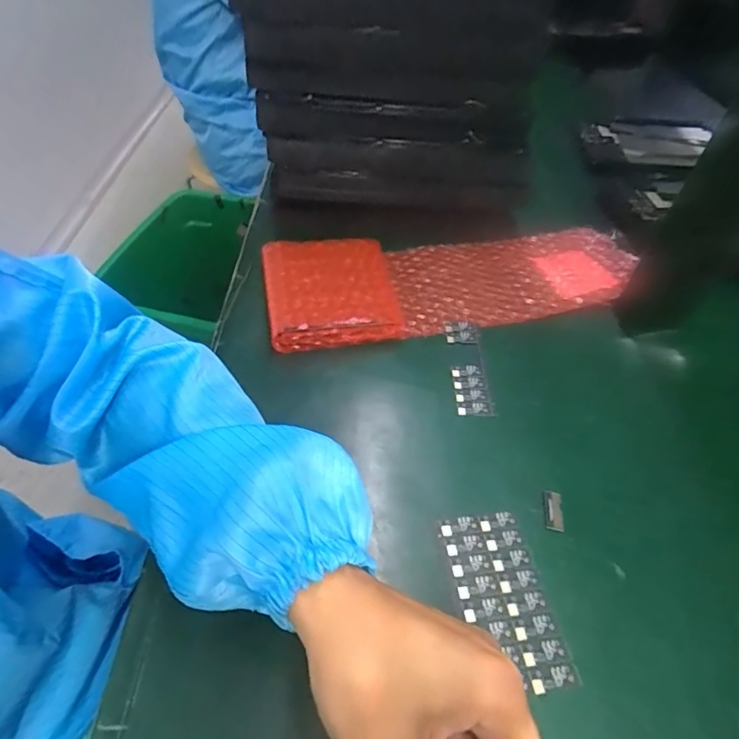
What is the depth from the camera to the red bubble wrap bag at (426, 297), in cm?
43.8
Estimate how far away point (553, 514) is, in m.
0.300
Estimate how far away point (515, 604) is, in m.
0.268
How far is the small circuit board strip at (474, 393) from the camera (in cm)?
36.6
